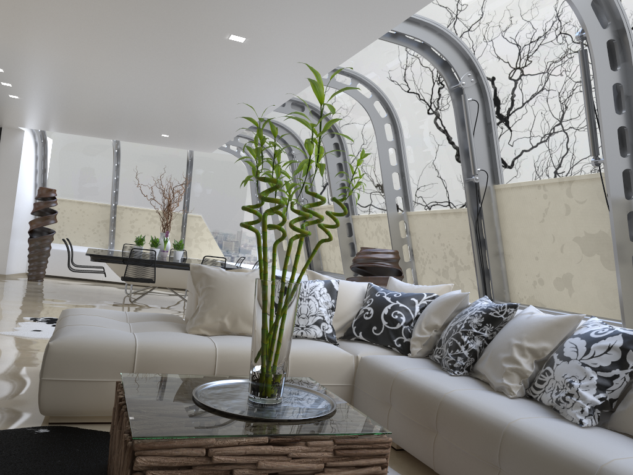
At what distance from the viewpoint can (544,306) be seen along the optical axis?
4834mm

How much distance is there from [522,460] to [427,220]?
426 cm

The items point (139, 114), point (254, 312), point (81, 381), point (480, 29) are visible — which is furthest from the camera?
point (139, 114)

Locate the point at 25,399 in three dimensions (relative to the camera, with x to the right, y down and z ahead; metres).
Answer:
(-1.78, 0.99, 3.36)

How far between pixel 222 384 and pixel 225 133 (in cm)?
685

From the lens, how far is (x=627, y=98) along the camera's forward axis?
3.80 meters

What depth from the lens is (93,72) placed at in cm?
636

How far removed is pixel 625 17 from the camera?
12.1 feet

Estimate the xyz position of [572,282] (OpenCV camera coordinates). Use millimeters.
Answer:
(2098, 367, 4489)

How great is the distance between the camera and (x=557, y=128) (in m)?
4.44

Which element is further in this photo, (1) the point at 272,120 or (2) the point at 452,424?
(1) the point at 272,120

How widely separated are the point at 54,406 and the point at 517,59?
14.0 ft

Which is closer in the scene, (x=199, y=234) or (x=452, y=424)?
(x=452, y=424)

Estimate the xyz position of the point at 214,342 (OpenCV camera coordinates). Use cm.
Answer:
(-62, 64, 333)

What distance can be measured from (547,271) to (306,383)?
112 inches

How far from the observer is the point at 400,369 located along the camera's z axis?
3.20 m

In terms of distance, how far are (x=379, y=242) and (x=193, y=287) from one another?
3.78 meters

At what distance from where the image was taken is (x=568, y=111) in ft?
14.2

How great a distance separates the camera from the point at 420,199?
6.46 m

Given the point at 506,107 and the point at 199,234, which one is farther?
the point at 199,234

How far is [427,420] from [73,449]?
1743mm

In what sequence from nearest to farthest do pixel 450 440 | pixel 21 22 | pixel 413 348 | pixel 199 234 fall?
pixel 450 440 < pixel 413 348 < pixel 21 22 < pixel 199 234

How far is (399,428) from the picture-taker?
3.02 m
